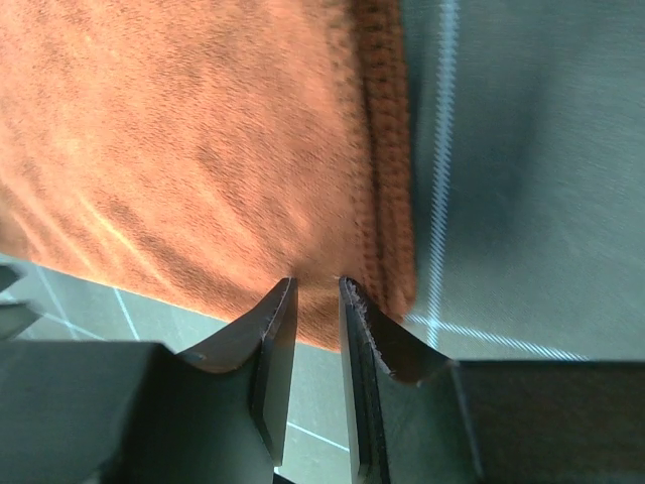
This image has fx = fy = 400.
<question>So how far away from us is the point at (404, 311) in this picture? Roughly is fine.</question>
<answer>14 centimeters.</answer>
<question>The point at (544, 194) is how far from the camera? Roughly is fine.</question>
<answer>11 centimeters.</answer>
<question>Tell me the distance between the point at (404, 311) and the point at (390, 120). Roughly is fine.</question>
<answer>7 centimeters.</answer>
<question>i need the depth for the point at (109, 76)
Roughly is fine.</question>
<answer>15 centimeters.</answer>
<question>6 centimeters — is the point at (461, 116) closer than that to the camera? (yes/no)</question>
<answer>No.</answer>
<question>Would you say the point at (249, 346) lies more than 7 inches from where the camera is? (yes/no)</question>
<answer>No.</answer>
